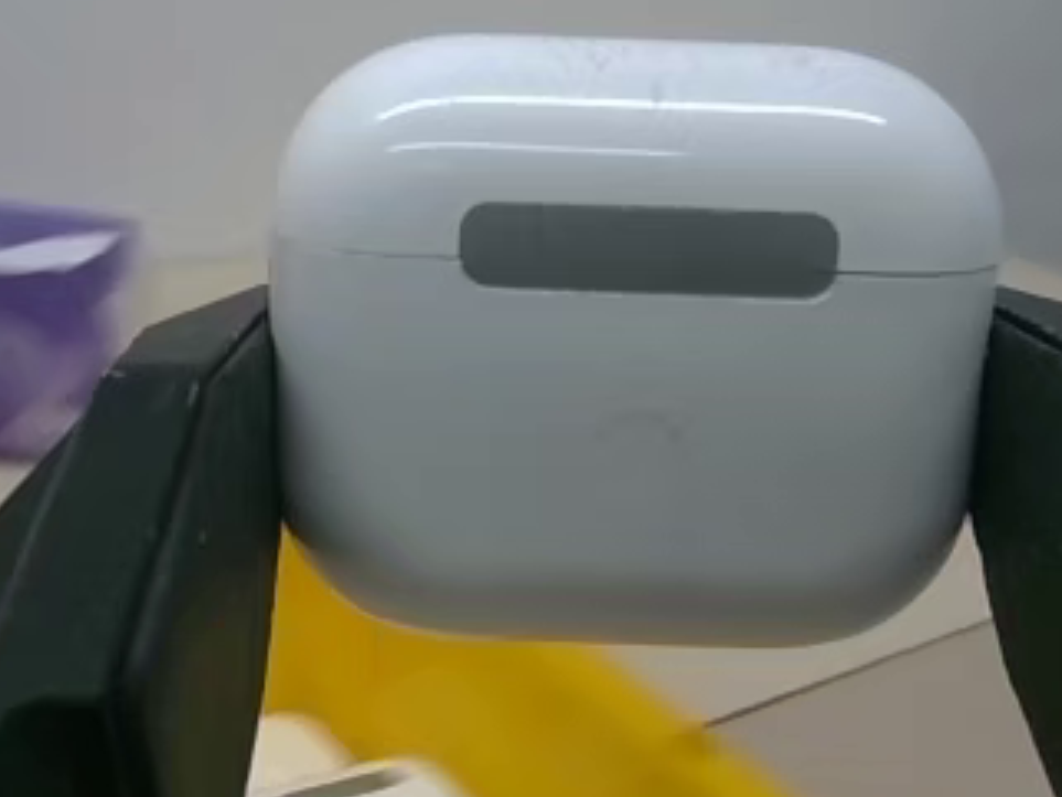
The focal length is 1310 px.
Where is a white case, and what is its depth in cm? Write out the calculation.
Position in the image: (633, 309)
Endpoints: (276, 328), (981, 352)
Span in the image = √((981 − 276)² + (352 − 328)²) = 705 px
Actual span ≈ 4.7 cm
Depth = focal length × actual span ÷ span in the image = 1310 × 4.7 ÷ 705 = 8.7 cm
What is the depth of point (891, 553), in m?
0.089
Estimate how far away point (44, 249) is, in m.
0.444
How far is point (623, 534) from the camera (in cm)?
9.0
